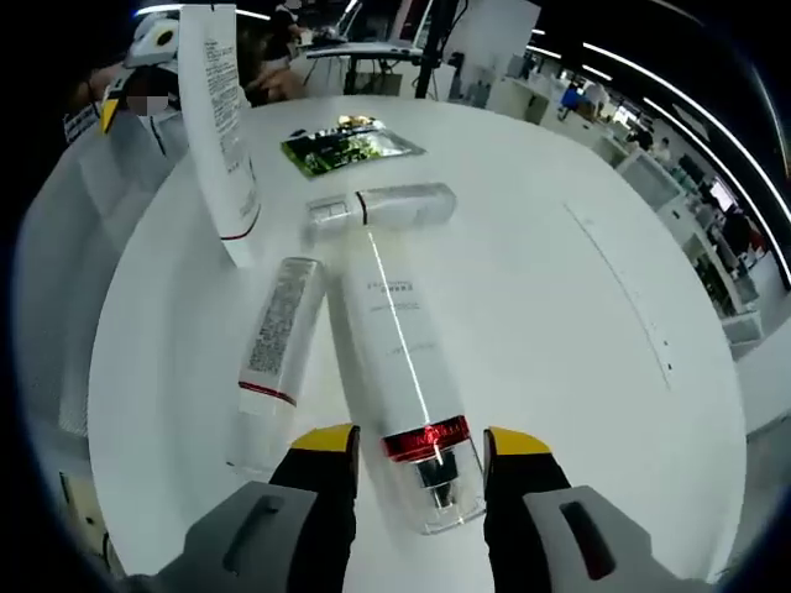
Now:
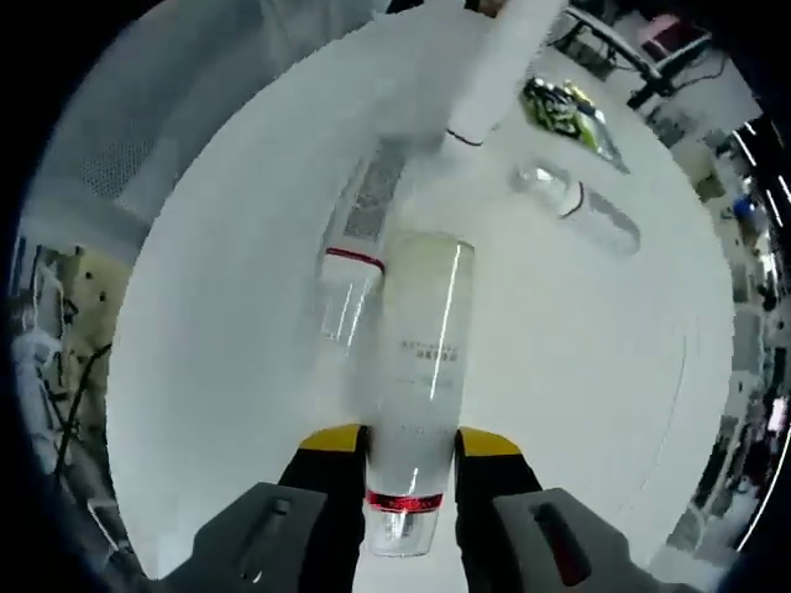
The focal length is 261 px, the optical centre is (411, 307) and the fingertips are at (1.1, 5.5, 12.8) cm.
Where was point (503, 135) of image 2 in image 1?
[276, 207]
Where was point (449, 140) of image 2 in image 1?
[228, 245]
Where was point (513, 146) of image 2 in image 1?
[290, 209]
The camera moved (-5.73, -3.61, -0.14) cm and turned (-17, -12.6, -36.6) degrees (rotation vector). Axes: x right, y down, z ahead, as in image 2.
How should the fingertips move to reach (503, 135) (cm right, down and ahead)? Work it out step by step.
In image 1: (276, 207)
Lens distortion: too large to triangulate
Depth by eye ≈ 17.4 cm
Right of the camera ≈ 7.8 cm
Down from the camera ≈ -14.5 cm
From the fingertips = (right, down, depth) - fingertips = (7.8, -14.5, 17.4) - (1.1, 5.5, 12.8) = (6.7, -20.0, 4.6) cm
Would closing now pinch that exact spot? no
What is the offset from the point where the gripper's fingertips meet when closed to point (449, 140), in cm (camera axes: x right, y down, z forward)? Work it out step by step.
In image 1: (228, 245)
Lens distortion: too large to triangulate
Depth by eye ≈ 13.4 cm
Right of the camera ≈ 2.3 cm
Down from the camera ≈ -10.2 cm
From the fingertips = (right, down, depth) - fingertips = (2.3, -10.2, 13.4) - (1.1, 5.5, 12.8) = (1.2, -15.7, 0.6) cm
Would closing now pinch that exact spot? no
